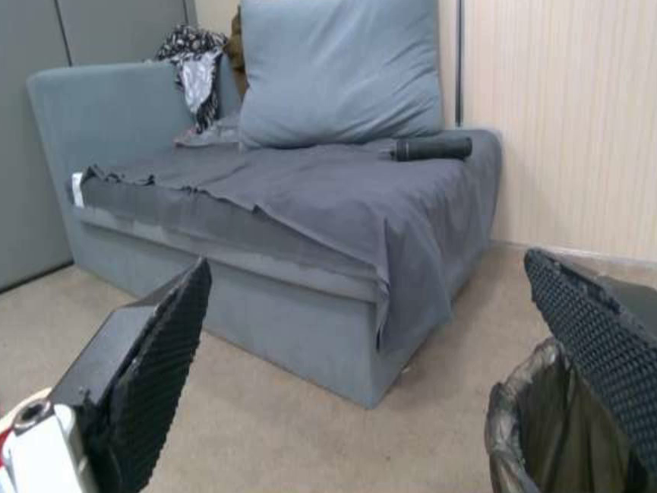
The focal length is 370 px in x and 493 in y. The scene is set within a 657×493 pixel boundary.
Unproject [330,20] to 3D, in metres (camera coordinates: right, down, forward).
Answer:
(0.004, -0.510, 1.117)

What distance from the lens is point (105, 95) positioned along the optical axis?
1.36 m

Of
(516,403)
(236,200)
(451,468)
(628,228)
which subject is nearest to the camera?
(516,403)

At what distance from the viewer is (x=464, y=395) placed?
676mm

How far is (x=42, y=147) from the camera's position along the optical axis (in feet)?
4.38

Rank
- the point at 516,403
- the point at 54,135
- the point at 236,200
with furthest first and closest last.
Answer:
the point at 54,135 > the point at 236,200 > the point at 516,403

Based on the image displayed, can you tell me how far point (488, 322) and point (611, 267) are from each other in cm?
44.7

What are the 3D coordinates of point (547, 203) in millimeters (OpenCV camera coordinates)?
(659, -98, 1102)

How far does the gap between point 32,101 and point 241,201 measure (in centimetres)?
109.5

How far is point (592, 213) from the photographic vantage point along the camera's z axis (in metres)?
1.04

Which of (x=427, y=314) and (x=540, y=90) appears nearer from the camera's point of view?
(x=427, y=314)

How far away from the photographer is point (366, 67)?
3.549ft

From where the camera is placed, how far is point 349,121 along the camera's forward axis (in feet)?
3.53

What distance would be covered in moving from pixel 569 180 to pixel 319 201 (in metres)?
0.85

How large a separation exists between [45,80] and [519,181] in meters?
1.56

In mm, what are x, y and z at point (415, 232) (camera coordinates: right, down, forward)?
(128, -16, 550)

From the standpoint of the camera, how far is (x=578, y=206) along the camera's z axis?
3.472ft

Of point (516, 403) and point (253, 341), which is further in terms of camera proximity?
point (253, 341)

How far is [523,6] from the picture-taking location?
995 millimetres

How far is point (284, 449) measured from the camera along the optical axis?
60.3 centimetres

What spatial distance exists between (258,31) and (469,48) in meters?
0.65

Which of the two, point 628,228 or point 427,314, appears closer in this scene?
point 427,314

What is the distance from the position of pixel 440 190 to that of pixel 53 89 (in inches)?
51.41
